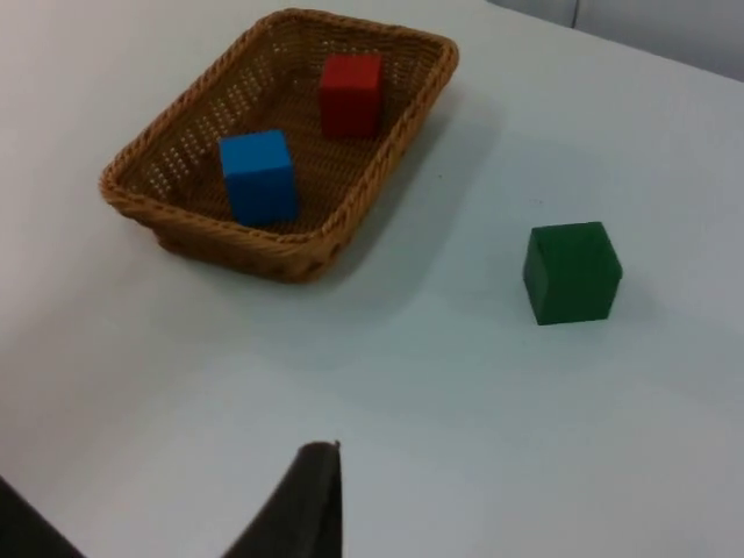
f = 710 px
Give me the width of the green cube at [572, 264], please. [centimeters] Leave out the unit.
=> 7.0
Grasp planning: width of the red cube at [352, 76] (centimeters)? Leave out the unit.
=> 5.2
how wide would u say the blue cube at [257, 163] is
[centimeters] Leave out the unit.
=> 5.1
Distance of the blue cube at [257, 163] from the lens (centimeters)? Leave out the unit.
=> 52.8
